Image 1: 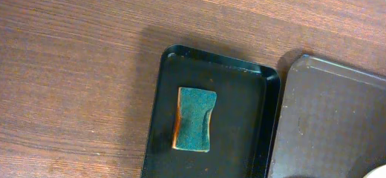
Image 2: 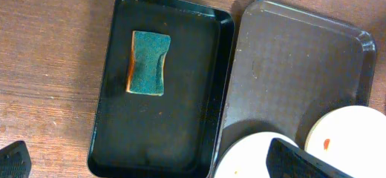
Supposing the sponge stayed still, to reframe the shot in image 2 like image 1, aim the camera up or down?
up
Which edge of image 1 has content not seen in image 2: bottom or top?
top
